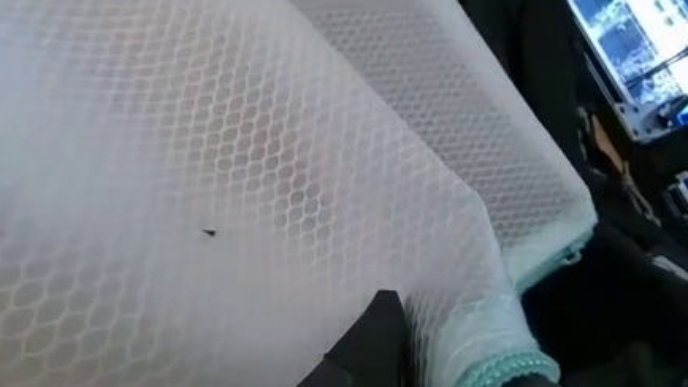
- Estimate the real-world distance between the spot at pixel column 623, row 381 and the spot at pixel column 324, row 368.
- 6.0 in
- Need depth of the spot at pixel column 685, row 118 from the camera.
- 21.6 in
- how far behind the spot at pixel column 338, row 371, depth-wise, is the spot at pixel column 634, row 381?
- 4.1 in
